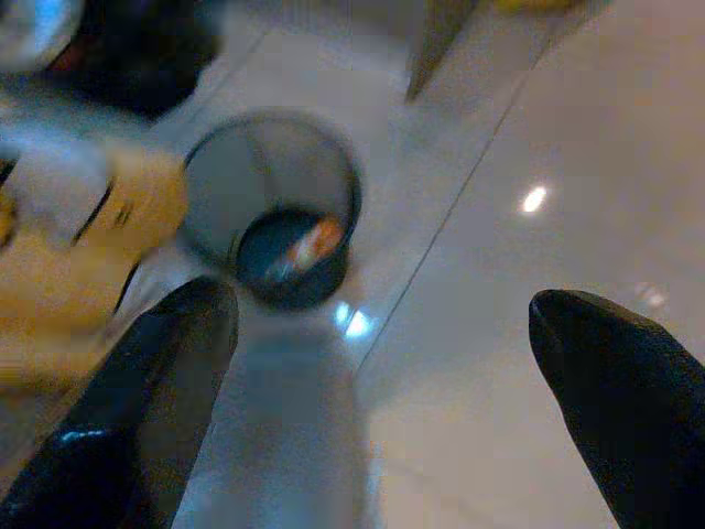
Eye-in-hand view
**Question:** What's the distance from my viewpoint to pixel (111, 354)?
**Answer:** The depth is 2.6 inches.

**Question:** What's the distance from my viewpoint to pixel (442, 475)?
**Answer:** The depth is 24.6 inches.

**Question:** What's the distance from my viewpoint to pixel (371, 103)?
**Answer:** The depth is 34.5 inches.

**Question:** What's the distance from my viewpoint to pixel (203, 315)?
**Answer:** The depth is 3.1 inches.

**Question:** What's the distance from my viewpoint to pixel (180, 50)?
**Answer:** The depth is 34.5 inches.

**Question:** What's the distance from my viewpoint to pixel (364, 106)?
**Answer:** The depth is 34.4 inches.

